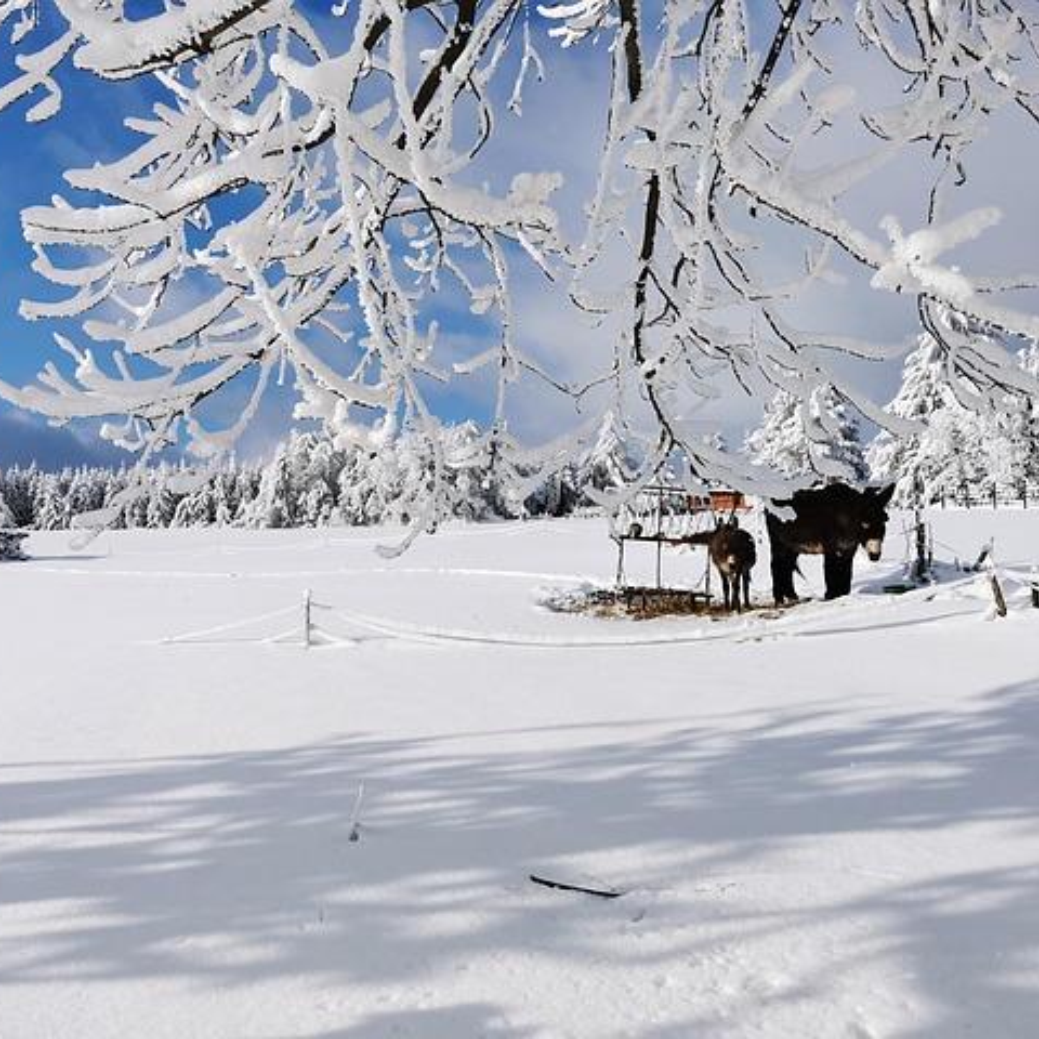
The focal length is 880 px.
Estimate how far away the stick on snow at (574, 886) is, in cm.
343.9
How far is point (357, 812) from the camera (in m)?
4.125
